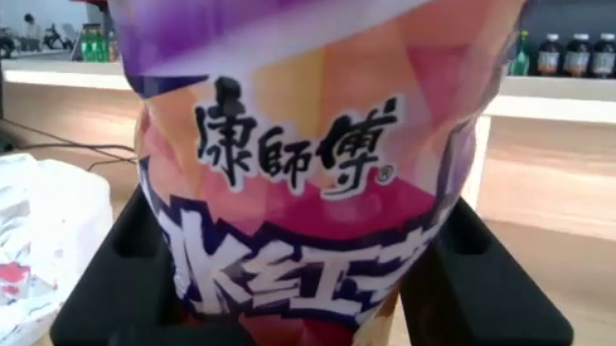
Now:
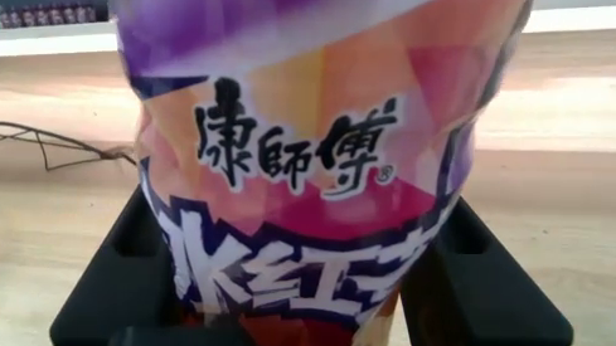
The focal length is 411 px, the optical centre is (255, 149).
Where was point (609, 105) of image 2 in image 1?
out of view
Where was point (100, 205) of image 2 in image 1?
hidden
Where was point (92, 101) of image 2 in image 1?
hidden
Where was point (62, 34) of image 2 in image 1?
hidden
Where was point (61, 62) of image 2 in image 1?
hidden
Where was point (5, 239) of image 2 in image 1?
hidden
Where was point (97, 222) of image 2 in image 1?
hidden
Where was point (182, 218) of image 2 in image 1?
on the gripper
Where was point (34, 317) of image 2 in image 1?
hidden
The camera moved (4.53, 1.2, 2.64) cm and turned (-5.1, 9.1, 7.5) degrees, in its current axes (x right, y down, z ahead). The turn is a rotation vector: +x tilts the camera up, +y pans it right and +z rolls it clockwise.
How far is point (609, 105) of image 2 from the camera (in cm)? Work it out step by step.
In image 1: out of view, so can't triangulate
Estimated depth ≈ 41.5 cm
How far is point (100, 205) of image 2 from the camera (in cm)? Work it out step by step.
In image 1: hidden, so can't triangulate
Estimated depth ≈ 45.5 cm
